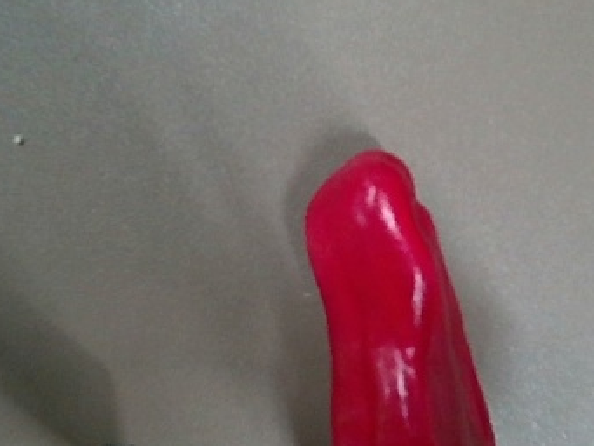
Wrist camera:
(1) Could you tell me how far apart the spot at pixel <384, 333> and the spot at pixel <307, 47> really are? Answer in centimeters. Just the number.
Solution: 6.7
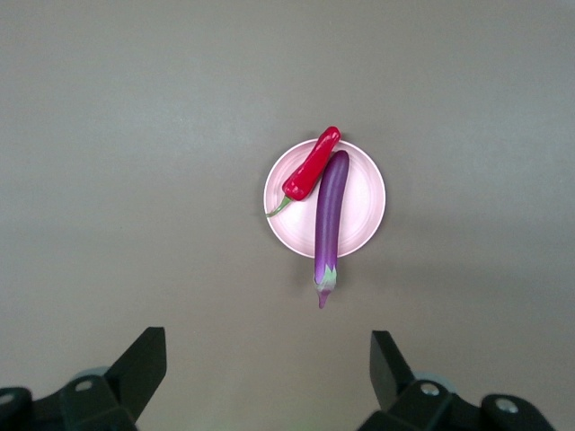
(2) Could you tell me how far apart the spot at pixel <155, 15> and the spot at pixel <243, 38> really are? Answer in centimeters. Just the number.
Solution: 14.9
